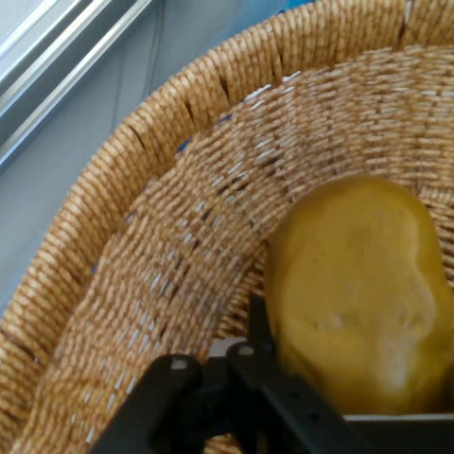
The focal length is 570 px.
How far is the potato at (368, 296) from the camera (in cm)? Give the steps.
True size ~ 4.7 cm
Edges: (266, 305), (450, 290)
Apparent size = sqrt((450 - 266)**2 + (305 - 290)**2) = 185 px
Distance from the camera = focal length * true size / apparent size = 570 * 4.7 / 185 = 14.5 cm
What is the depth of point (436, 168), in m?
0.235
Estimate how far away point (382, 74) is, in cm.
21.5
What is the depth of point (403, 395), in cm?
13.1
